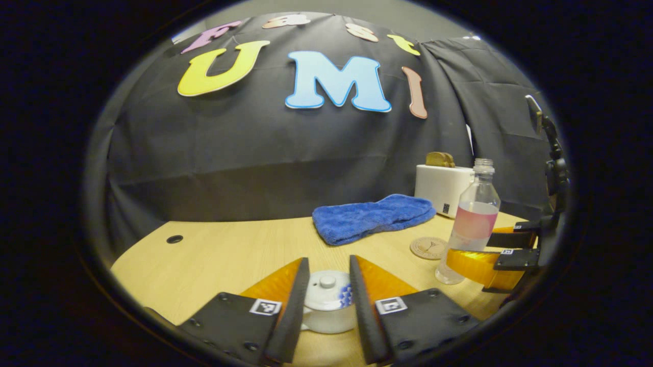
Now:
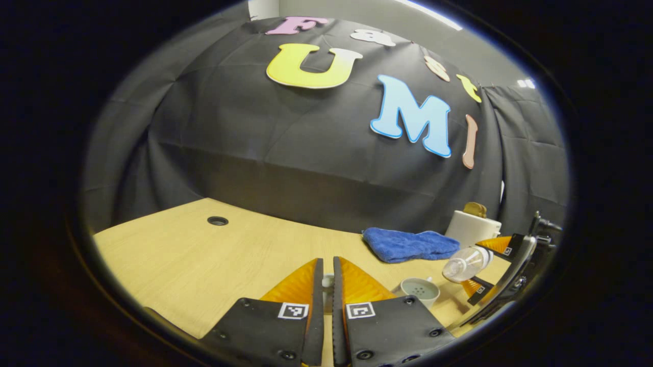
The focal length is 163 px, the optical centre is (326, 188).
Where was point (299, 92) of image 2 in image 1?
[210, 97]
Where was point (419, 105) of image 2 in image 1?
[340, 68]
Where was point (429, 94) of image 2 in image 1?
[352, 56]
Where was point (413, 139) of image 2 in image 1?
[339, 103]
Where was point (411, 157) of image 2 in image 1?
[344, 122]
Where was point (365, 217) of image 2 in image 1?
[313, 197]
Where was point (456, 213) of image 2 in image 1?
[418, 168]
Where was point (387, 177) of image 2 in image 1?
[319, 150]
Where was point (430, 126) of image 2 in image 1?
[357, 85]
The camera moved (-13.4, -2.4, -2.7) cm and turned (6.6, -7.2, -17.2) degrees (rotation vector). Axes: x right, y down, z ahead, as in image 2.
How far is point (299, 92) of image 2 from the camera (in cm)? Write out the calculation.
Match in image 1: (210, 97)
Lens distortion: too large to triangulate
Depth ≈ 45.3 cm
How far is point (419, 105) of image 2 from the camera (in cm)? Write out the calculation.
Match in image 1: (340, 68)
Lens distortion: too large to triangulate
Depth ≈ 51.1 cm
